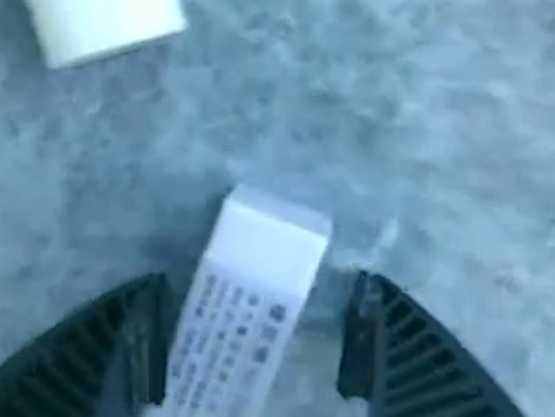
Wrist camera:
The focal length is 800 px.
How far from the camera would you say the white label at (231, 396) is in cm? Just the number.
11.5
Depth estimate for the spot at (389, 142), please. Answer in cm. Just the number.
12.0
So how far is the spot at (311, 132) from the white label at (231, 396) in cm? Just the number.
4.0
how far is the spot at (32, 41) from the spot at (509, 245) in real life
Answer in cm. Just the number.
7.9
